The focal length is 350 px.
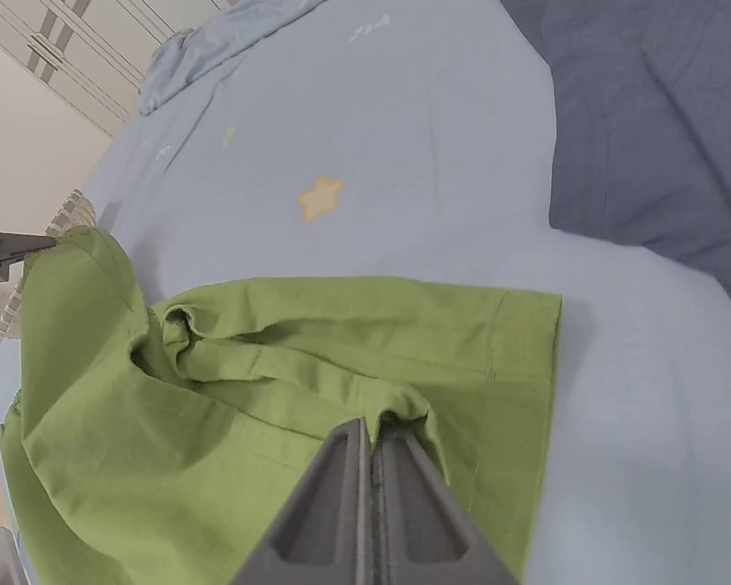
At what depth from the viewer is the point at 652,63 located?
12.3cm

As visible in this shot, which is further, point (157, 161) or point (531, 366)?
point (157, 161)

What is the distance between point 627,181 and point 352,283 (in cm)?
11.9

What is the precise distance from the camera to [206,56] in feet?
2.130

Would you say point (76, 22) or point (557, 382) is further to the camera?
point (76, 22)

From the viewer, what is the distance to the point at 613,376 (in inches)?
4.02

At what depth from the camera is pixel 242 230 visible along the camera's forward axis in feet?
0.840

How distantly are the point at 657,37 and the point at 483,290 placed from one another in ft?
0.568

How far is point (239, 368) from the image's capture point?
0.168 m

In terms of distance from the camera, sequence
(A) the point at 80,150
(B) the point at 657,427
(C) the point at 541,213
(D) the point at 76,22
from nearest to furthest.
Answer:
(B) the point at 657,427 → (C) the point at 541,213 → (D) the point at 76,22 → (A) the point at 80,150

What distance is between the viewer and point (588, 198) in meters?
0.122

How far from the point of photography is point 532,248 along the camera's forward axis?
5.34 inches

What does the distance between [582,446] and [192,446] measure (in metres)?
0.175

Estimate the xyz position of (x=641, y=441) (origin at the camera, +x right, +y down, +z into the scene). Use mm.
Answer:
(85, 48, 90)

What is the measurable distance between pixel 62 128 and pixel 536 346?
2.703 metres

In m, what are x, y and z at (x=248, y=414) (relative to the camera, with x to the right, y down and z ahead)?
(-0.056, 0.059, 0.163)

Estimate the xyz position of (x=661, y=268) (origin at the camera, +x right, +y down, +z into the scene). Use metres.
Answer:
(0.106, -0.005, 0.104)

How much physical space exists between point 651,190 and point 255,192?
0.261 metres

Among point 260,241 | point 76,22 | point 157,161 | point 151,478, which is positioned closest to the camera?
point 151,478

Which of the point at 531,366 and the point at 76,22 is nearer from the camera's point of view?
the point at 531,366

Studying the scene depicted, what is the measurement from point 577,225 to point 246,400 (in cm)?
16.6

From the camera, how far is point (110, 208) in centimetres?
54.0

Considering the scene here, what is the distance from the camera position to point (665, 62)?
0.117m
